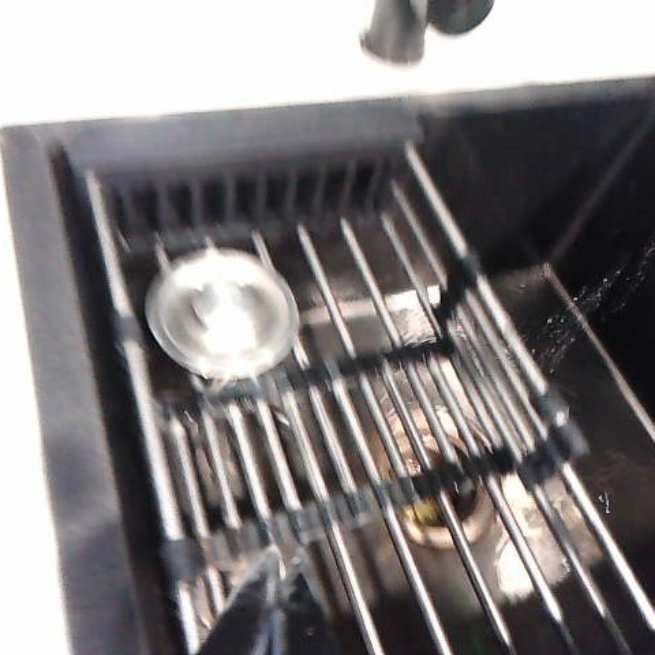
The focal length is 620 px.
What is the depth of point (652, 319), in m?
0.534
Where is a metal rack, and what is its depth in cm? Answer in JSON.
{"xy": [485, 382], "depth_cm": 36.3}
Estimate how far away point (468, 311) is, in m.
0.364
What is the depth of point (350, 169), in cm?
39.4
